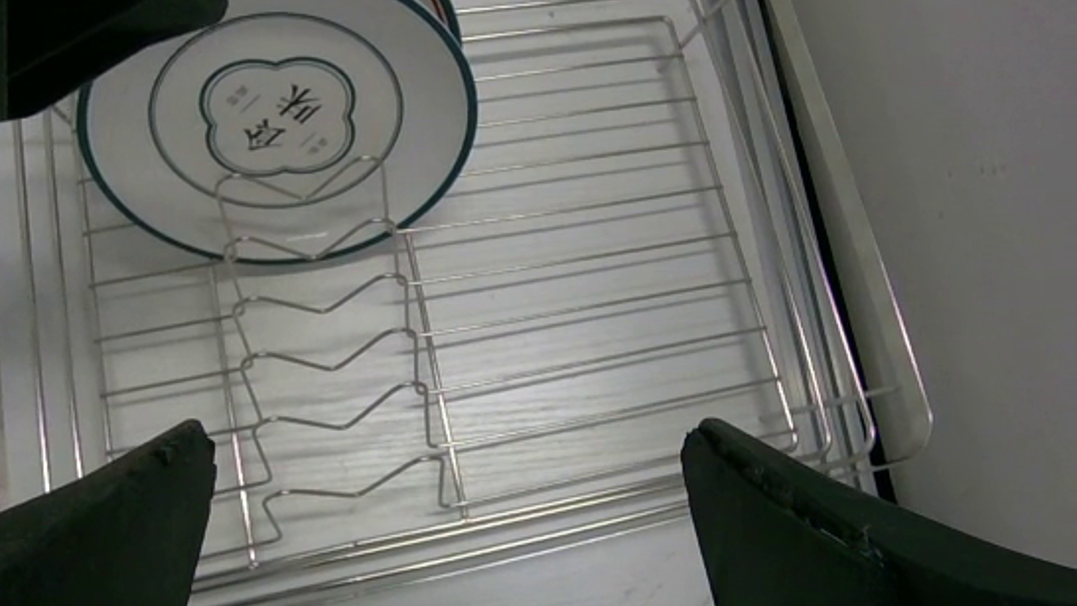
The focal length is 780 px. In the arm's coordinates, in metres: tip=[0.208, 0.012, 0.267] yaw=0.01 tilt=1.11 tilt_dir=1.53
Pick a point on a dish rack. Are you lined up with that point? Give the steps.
Dish rack: at (466, 395)
Going straight down, the gripper lands at: (395, 492)
Offset right in the picture ~ 0.039 m
Offset up in the picture ~ 0.053 m
Picture right, in the arm's axes = (cos(yaw), sin(yaw)) = (cos(0.01), sin(0.01)) = (1.000, 0.010)
Picture up, in the arm's axes = (-sin(yaw), cos(yaw)) = (-0.010, 1.000)
Move = offset right * picture right + offset up * picture up = 0.039 * (1.000, 0.010) + 0.053 * (-0.010, 1.000) = (0.038, 0.053) m
New position = tip + move = (0.208, 0.012) + (0.038, 0.053) = (0.246, 0.065) m
Length of the move = sqrt(0.038**2 + 0.053**2) = 0.065 m
Lined up (within 0.02 m)? 0.065 >= 0.02, so no
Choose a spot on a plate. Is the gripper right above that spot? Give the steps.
Plate: at (324, 99)
Going straight down, the gripper lands at: (395, 492)
Offset right in the picture ~ -0.038 m
Offset up in the picture ~ 0.173 m
Picture right, in the arm's axes = (cos(yaw), sin(yaw)) = (cos(0.01), sin(0.01)) = (1.000, 0.010)
Picture up, in the arm's axes = (-sin(yaw), cos(yaw)) = (-0.010, 1.000)
Move = offset right * picture right + offset up * picture up = -0.038 * (1.000, 0.010) + 0.173 * (-0.010, 1.000) = (-0.040, 0.173) m
New position = tip + move = (0.208, 0.012) + (-0.040, 0.173) = (0.168, 0.185) m
Length of the move = sqrt((-0.040)**2 + 0.173**2) = 0.178 m
Lined up (within 0.02 m)? 0.178 >= 0.02, so no
